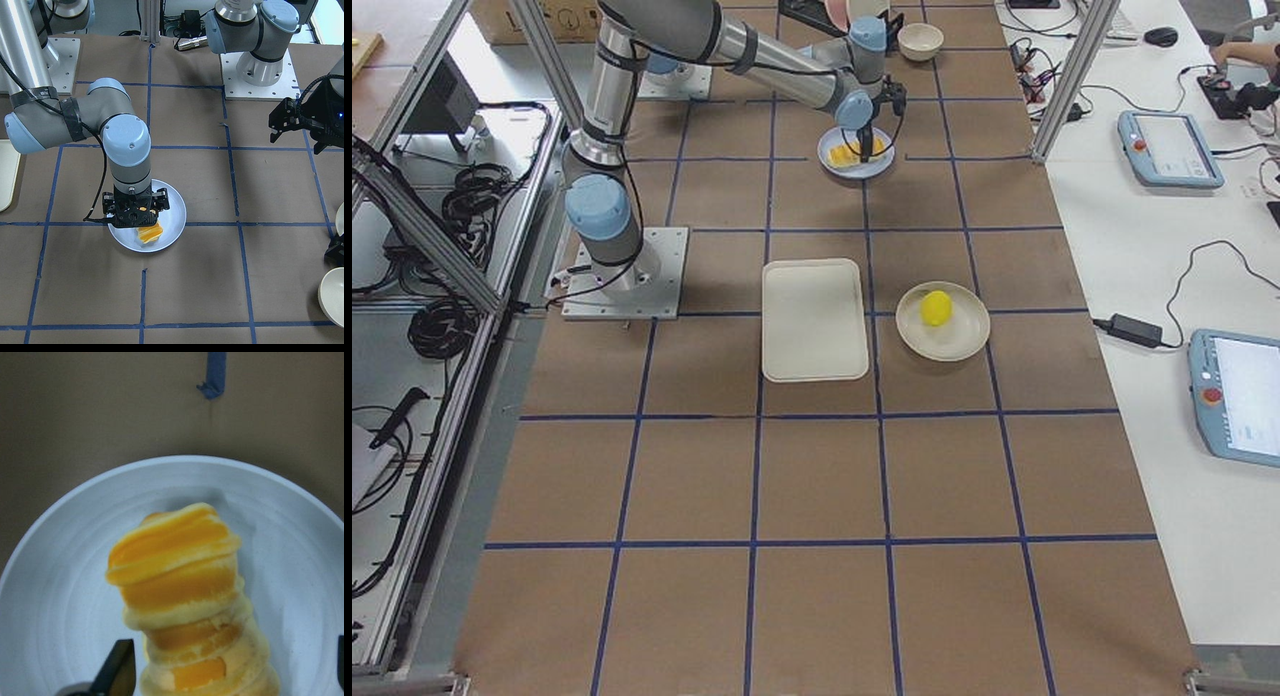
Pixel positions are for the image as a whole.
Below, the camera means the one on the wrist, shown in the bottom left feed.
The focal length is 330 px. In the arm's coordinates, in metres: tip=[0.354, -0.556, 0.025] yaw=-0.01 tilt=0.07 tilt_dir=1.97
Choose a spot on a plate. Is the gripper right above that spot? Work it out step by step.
Plate: pixel (315, 559)
Spot straight below the gripper: (233, 644)
Gap right in the picture ≈ 0.045 m
Gap up in the picture ≈ 0.037 m
Picture right, in the arm's axes = (cos(yaw), sin(yaw)) = (cos(-0.01), sin(-0.01)) = (1.000, -0.010)
Picture up, in the arm's axes = (-sin(yaw), cos(yaw)) = (0.010, 1.000)
Move = gap right × picture right + gap up × picture up = 0.045 × (1.000, -0.010) + 0.037 × (0.010, 1.000) = (0.045, 0.037) m
Target = tip + move = (0.354, -0.556) + (0.045, 0.037) = (0.399, -0.519) m
Length of the move = √(0.045² + 0.037²) = 0.058 m
Lined up (within 0.02 m)? 0.058 ≥ 0.02, so no
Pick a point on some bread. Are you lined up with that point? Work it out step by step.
Bread: pixel (186, 588)
Spot straight below the gripper: (233, 644)
Gap right in the picture ≈ -0.020 m
Gap up in the picture ≈ 0.032 m
Picture right, in the arm's axes = (cos(yaw), sin(yaw)) = (cos(-0.01), sin(-0.01)) = (1.000, -0.010)
Picture up, in the arm's axes = (-sin(yaw), cos(yaw)) = (0.010, 1.000)
Move = gap right × picture right + gap up × picture up = -0.020 × (1.000, -0.010) + 0.032 × (0.010, 1.000) = (-0.020, 0.032) m
Target = tip + move = (0.354, -0.556) + (-0.020, 0.032) = (0.334, -0.524) m
Length of the move = √((-0.020)² + 0.032²) = 0.038 m
Lined up (within 0.02 m)? 0.038 ≥ 0.02, so no
